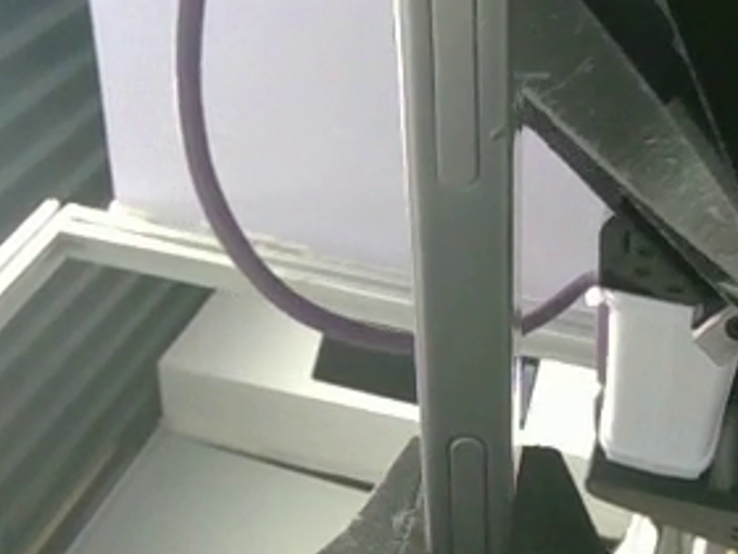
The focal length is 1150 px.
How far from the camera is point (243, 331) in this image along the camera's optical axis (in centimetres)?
389.3

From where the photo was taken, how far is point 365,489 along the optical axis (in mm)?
3725

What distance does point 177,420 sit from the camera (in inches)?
153.20

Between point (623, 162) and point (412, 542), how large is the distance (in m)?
0.127

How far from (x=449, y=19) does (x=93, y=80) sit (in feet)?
10.354

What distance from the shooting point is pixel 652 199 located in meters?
0.212

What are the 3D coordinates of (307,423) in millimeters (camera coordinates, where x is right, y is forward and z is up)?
(-183, 3668, -463)

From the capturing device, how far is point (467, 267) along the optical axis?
9.4 centimetres

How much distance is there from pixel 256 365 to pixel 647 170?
3.583 m

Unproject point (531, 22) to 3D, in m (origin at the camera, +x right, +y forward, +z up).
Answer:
(0.032, 0.220, 0.049)

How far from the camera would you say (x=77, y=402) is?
3.473m

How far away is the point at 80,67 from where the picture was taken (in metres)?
3.064

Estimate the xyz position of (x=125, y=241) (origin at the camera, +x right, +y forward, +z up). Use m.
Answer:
(-0.190, 0.951, 0.028)

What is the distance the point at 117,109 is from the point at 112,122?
1.4 centimetres

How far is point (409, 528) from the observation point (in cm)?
10.6

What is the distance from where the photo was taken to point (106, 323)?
139.08 inches

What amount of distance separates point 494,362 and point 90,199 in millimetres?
3195

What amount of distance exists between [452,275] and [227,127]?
80.4 centimetres
